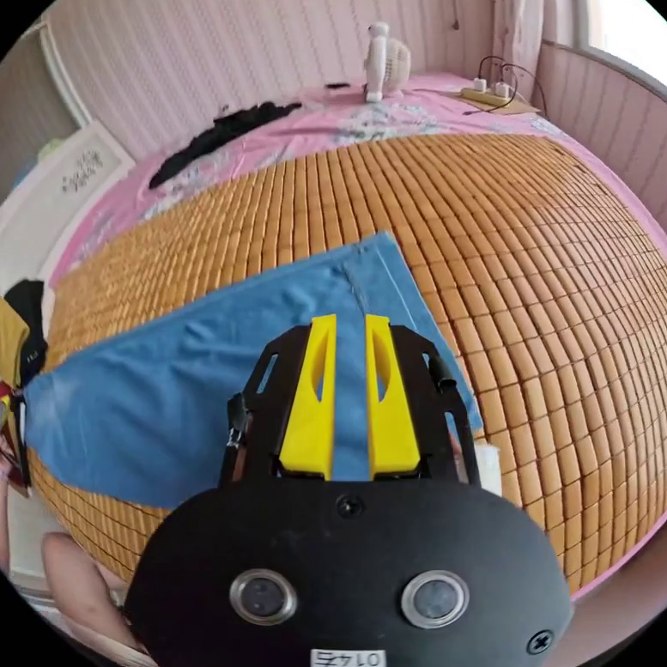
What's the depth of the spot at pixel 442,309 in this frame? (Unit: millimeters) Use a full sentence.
Looking through the camera, the spot at pixel 442,309 is about 270 millimeters away.

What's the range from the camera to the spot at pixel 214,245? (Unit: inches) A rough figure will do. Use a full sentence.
The spot at pixel 214,245 sits 17 inches from the camera.

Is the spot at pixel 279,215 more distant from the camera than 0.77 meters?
Nope.

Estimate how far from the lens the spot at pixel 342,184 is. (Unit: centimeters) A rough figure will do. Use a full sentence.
The spot at pixel 342,184 appears at a camera distance of 42 centimeters.

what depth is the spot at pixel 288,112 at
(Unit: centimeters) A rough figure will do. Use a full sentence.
From the lens, the spot at pixel 288,112 is about 79 centimeters away.

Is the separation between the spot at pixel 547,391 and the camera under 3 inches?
Nope.

